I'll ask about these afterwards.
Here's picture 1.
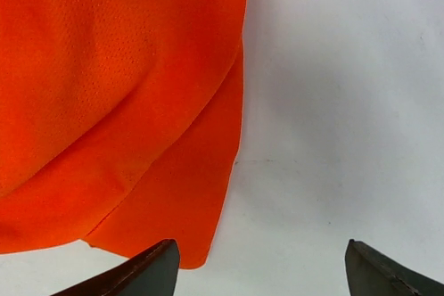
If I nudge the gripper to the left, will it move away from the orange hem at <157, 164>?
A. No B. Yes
A. No
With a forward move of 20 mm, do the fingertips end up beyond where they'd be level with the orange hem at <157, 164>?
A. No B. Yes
A. No
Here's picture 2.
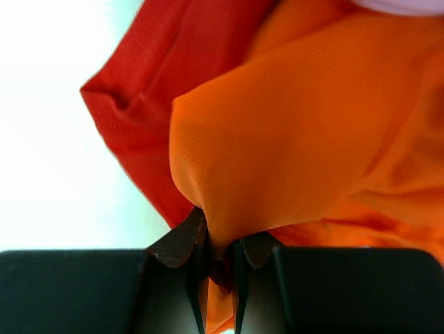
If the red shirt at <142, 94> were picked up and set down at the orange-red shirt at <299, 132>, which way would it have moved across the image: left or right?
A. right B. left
A. right
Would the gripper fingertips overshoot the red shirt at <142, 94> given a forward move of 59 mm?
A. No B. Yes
B. Yes
